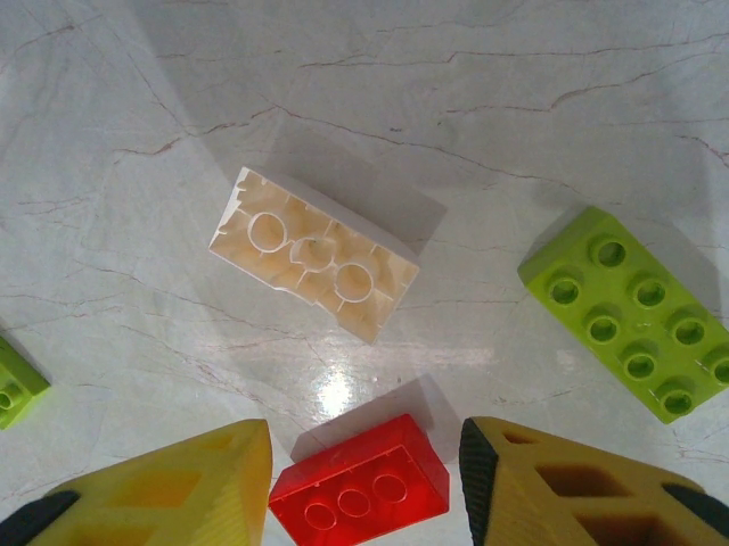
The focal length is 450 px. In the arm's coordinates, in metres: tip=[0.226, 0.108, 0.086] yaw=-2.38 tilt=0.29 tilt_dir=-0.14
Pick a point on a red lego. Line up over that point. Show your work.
Red lego: pixel (376, 466)
Spot straight below the gripper: (402, 320)
Offset right in the picture ≈ -0.007 m
Offset up in the picture ≈ -0.049 m
Picture right, in the arm's axes = (cos(yaw), sin(yaw)) = (cos(-2.38), sin(-2.38)) = (-0.724, -0.690)
Picture up, in the arm's axes = (-sin(yaw), cos(yaw)) = (0.690, -0.724)
Move = offset right · picture right + offset up · picture up = -0.007 · (-0.724, -0.690) + (-0.049) · (0.690, -0.724) = (-0.029, 0.040) m
New position = tip + move = (0.226, 0.108) + (-0.029, 0.040) = (0.197, 0.148) m
Distance to move = √((-0.029)² + 0.040²) = 0.049 m
Already lined up (within 0.02 m)? 0.049 ≥ 0.02, so no
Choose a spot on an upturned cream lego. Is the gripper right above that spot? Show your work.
Upturned cream lego: pixel (313, 270)
Spot straight below the gripper: (402, 320)
Offset right in the picture ≈ -0.028 m
Offset up in the picture ≈ 0.023 m
Picture right, in the arm's axes = (cos(yaw), sin(yaw)) = (cos(-2.38), sin(-2.38)) = (-0.724, -0.690)
Picture up, in the arm's axes = (-sin(yaw), cos(yaw)) = (0.690, -0.724)
Move = offset right · picture right + offset up · picture up = -0.028 · (-0.724, -0.690) + 0.023 · (0.690, -0.724) = (0.036, 0.003) m
New position = tip + move = (0.226, 0.108) + (0.036, 0.003) = (0.262, 0.111) m
Distance to move = √(0.036² + 0.003²) = 0.036 m
Lined up (within 0.02 m)? 0.036 ≥ 0.02, so no
